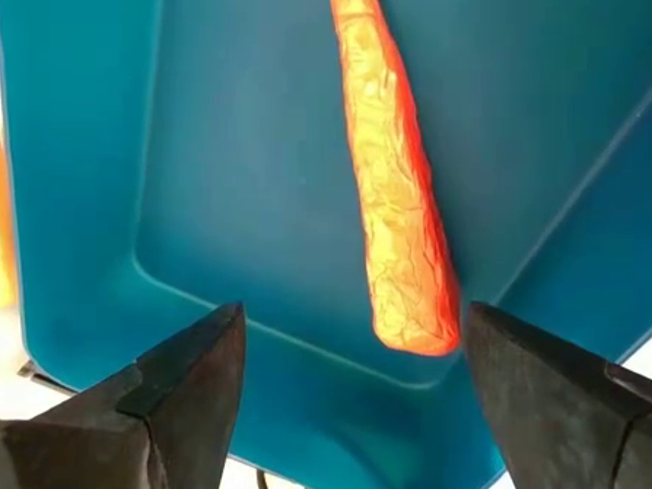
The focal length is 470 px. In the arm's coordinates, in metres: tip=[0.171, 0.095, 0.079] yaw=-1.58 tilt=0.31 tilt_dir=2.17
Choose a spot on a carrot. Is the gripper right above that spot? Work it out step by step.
Carrot: at (394, 196)
Spot straight below the gripper: (387, 209)
Offset right in the image ≈ 0.002 m
Offset up in the image ≈ 0.005 m
Image right, in the arm's axes = (cos(yaw), sin(yaw)) = (cos(-1.58), sin(-1.58)) = (-0.009, -1.000)
Image up, in the arm's axes = (-sin(yaw), cos(yaw)) = (1.000, -0.009)
Move = offset right × image right + offset up × image up = 0.002 × (-0.009, -1.000) + 0.005 × (1.000, -0.009) = (0.005, -0.002) m
Goal = tip + move = (0.171, 0.095) + (0.005, -0.002) = (0.176, 0.093) m
Length of the move = √(0.005² + (-0.002)²) = 0.005 m
Lined up (within 0.02 m)? 0.005 < 0.02, so yes
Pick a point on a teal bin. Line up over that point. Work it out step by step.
Teal bin: at (206, 152)
Spot straight below the gripper: (387, 209)
Offset right in the image ≈ -0.081 m
Offset up in the image ≈ 0.005 m
Image right, in the arm's axes = (cos(yaw), sin(yaw)) = (cos(-1.58), sin(-1.58)) = (-0.009, -1.000)
Image up, in the arm's axes = (-sin(yaw), cos(yaw)) = (1.000, -0.009)
Move = offset right × image right + offset up × image up = -0.081 × (-0.009, -1.000) + 0.005 × (1.000, -0.009) = (0.006, 0.081) m
Goal = tip + move = (0.171, 0.095) + (0.006, 0.081) = (0.177, 0.176) m
Length of the move = √(0.006² + 0.081²) = 0.081 m
Already lined up (within 0.02 m)? 0.081 ≥ 0.02, so no
